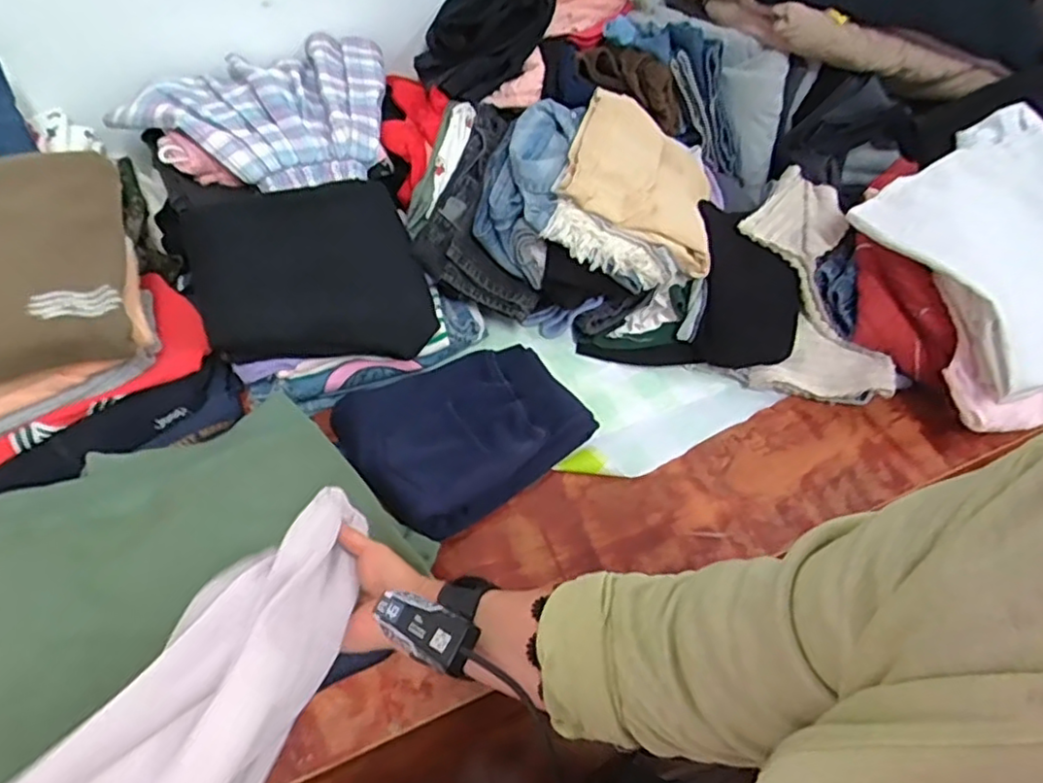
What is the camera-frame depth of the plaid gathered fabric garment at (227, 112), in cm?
90.8
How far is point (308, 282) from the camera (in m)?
0.79
